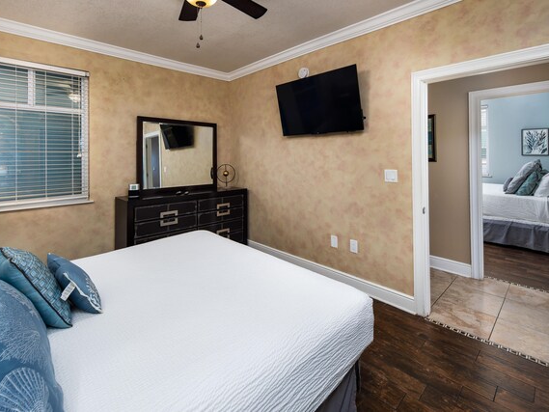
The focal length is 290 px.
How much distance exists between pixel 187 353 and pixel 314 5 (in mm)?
2675

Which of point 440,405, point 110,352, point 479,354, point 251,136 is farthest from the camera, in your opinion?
point 251,136

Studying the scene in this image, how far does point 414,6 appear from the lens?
7.60ft

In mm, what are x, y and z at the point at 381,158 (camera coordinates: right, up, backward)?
(1010, 445, -2679)

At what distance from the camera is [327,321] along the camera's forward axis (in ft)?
4.14

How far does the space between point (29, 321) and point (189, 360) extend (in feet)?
1.72

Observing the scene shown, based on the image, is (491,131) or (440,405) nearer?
(440,405)

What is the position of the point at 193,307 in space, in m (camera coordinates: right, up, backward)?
(-0.39, -0.48, -1.37)

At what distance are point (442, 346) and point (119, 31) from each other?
3997 millimetres

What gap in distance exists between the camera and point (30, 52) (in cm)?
284

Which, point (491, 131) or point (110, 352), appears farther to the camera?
point (491, 131)

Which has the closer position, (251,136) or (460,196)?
(460,196)

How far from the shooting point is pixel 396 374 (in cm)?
182

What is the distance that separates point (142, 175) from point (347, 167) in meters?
2.47

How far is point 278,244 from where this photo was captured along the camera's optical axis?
153 inches

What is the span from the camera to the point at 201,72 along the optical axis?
158 inches

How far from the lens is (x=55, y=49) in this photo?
295 cm

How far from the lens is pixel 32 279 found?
119cm

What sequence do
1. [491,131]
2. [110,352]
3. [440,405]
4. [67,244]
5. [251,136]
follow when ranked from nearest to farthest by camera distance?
[110,352] → [440,405] → [67,244] → [251,136] → [491,131]

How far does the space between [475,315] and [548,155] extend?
16.8 feet

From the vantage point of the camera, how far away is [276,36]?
9.77 feet

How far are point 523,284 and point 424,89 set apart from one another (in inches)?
93.3

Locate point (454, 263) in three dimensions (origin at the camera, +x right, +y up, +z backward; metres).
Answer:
(2.15, -0.69, -3.37)
